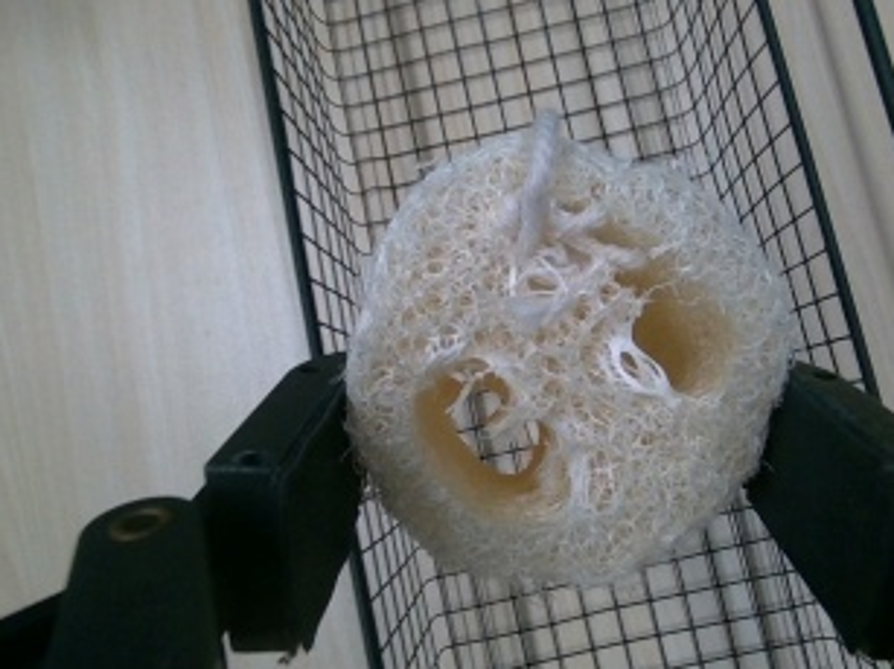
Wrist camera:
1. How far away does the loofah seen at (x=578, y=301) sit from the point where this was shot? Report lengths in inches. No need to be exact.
3
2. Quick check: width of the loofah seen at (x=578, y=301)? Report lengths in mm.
49
